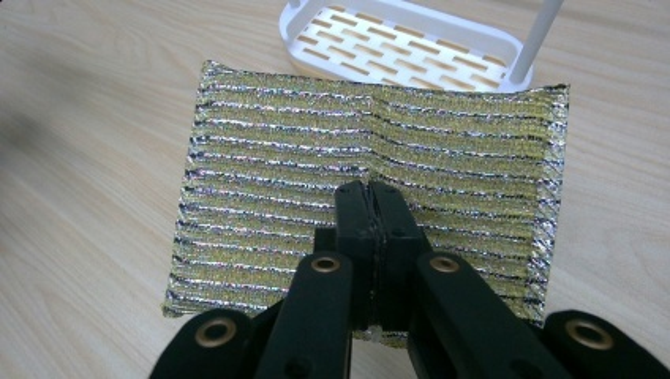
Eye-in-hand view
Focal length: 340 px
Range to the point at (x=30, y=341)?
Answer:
7.9 inches
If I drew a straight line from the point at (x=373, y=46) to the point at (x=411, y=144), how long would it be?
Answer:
5.9 inches
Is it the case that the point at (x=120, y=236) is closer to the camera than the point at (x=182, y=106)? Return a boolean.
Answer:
true
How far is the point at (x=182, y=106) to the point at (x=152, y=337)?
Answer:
6.3 inches
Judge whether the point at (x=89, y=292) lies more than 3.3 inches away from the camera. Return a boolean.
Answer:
true
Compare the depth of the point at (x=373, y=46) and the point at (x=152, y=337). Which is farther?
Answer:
the point at (x=373, y=46)
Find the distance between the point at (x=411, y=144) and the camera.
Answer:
4.5 inches
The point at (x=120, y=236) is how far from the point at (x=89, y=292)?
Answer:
1.5 inches
